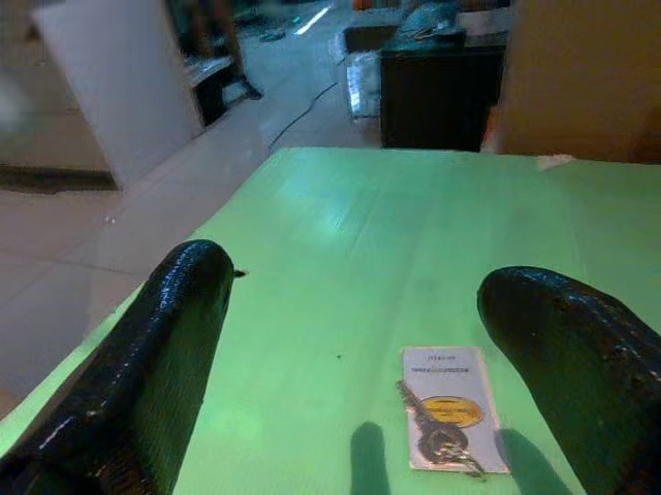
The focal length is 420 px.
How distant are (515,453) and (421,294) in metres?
0.122

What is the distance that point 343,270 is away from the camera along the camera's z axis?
0.338 meters

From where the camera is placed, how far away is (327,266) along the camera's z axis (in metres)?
0.346

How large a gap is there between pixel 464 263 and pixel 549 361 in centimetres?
25.7

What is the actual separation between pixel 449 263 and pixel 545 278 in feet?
0.834

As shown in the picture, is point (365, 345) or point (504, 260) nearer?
point (365, 345)

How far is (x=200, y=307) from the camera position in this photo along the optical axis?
3.21 inches

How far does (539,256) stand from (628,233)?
0.081 meters

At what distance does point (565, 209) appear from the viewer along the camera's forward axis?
37.4 cm

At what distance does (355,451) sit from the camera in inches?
8.47

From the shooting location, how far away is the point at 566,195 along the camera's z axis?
392mm

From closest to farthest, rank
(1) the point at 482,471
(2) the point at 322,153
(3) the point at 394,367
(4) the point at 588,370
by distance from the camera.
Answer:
(4) the point at 588,370, (1) the point at 482,471, (3) the point at 394,367, (2) the point at 322,153

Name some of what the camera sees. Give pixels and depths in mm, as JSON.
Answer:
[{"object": "key", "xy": [439, 438], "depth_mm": 216}, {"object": "small card", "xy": [449, 403], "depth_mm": 232}]

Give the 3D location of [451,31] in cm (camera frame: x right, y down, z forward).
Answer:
(26.0, -45.7, 89.2)

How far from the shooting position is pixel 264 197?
0.457 m

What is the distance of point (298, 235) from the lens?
0.389 meters

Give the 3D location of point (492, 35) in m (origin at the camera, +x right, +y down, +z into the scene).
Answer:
(0.319, -0.414, 0.823)

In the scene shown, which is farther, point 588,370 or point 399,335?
point 399,335
